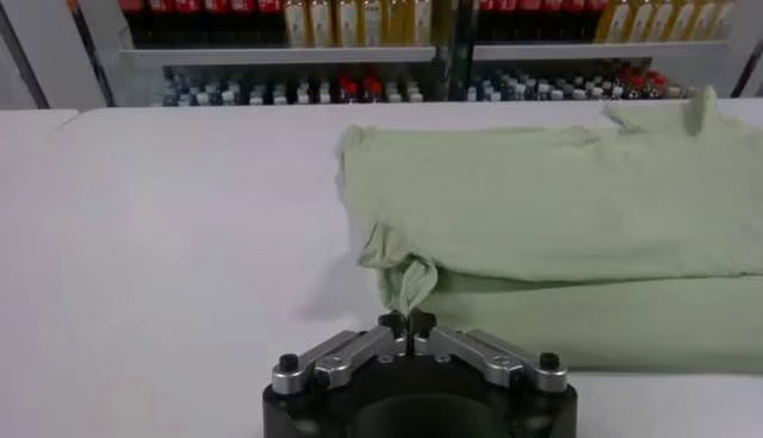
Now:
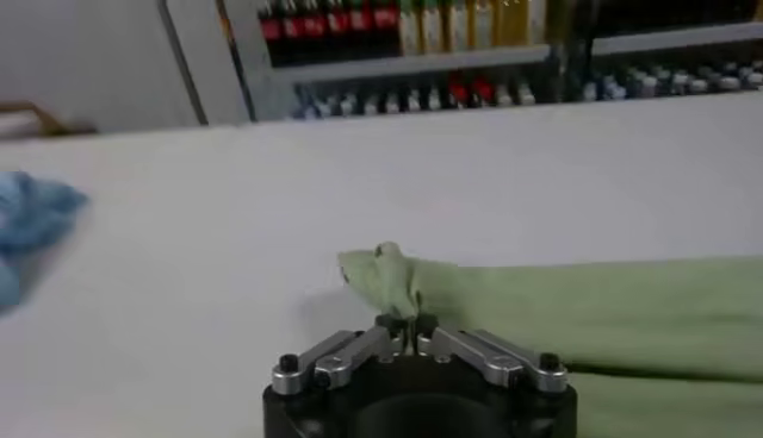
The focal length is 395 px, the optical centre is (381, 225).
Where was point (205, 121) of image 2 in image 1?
[45, 103]
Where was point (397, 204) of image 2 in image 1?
[288, 206]
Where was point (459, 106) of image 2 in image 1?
[350, 101]
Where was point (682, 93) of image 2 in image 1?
[545, 100]
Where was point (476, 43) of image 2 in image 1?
[365, 38]
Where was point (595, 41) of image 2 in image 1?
[475, 47]
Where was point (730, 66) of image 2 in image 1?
[578, 79]
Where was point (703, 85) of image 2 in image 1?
[561, 94]
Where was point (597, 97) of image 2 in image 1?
[478, 99]
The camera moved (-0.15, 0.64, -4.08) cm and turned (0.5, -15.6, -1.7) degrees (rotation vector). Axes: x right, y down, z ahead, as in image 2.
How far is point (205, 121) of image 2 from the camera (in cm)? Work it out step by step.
In image 1: (45, 103)
Lens distortion: small
Without the rotation = (45, 103) rotated by (-0.5, 15.6, 1.7) degrees = (202, 119)
Disparity in x = 202 - 205 = -3 px, too small to triangulate
Depth by eye ≈ 211.0 cm
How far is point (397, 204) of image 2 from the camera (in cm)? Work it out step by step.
In image 1: (288, 206)
Lens distortion: small
Without the rotation = (288, 206) rotated by (-0.5, 15.6, 1.7) degrees = (398, 209)
Disparity in y = 209 - 204 = 5 px, too small to triangulate
Depth by eye ≈ 39.0 cm
